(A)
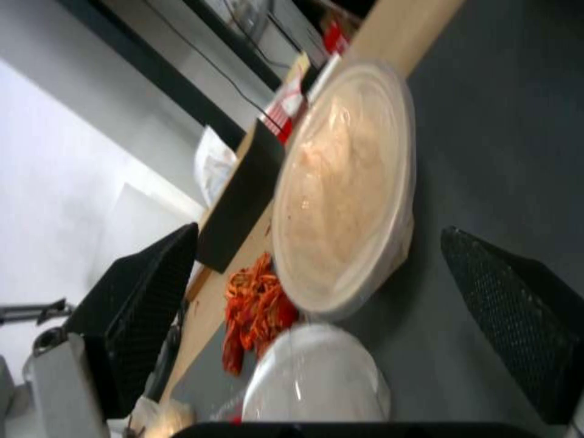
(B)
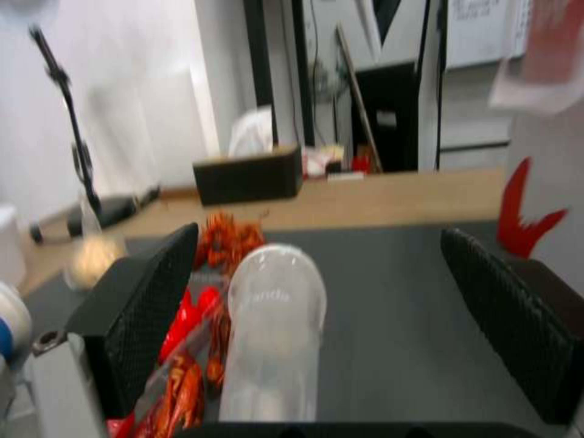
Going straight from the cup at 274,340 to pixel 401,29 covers 102.7 in.
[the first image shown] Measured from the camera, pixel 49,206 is 32.7 in away.
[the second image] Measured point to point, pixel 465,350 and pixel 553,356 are 9.1 in apart.
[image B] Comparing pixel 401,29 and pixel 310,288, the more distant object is pixel 401,29.
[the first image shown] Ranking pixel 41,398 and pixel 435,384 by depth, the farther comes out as pixel 435,384.
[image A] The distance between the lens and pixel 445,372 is 7.9 in.
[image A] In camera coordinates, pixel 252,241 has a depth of 25.0 in.
